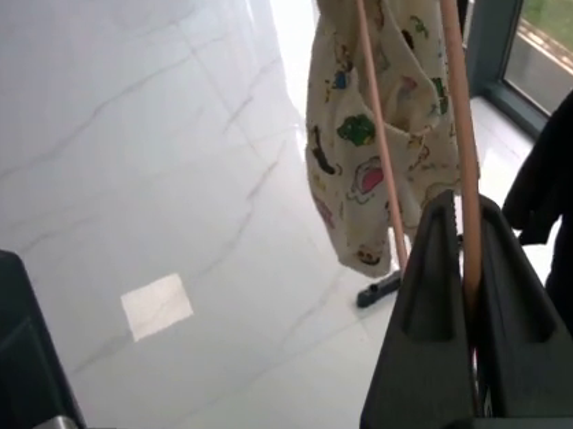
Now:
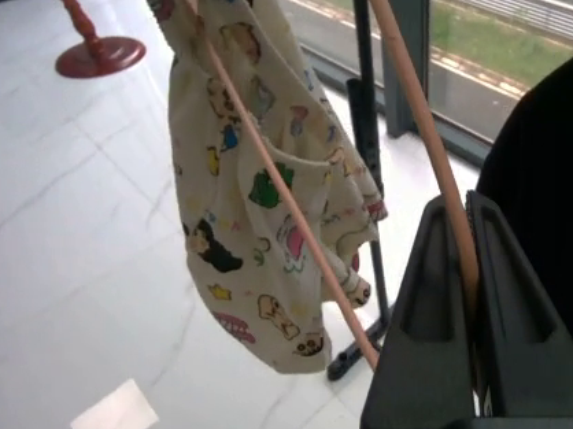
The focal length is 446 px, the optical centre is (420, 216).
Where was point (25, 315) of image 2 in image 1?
[111, 187]
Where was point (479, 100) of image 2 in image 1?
[556, 83]
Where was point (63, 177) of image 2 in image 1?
[160, 73]
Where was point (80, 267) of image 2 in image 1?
[161, 156]
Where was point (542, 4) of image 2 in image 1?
out of view
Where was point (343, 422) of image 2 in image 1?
[363, 345]
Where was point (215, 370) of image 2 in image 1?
[260, 273]
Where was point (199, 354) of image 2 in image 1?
[248, 255]
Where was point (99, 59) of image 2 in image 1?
out of view
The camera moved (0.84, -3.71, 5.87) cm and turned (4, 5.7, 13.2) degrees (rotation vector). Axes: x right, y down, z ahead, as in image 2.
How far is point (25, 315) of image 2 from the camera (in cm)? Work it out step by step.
In image 1: (111, 187)
Lens distortion: too large to triangulate
Estimated depth ≈ 120.7 cm
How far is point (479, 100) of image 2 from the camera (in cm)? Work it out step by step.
In image 1: (556, 83)
Lens distortion: small
Corrected for the turn = (556, 83) rotated by (-4, -5.7, -13.2) degrees = (478, 97)
Disparity in y = 97 - 100 = -3 px, too small to triangulate
Estimated depth ≈ 154.3 cm
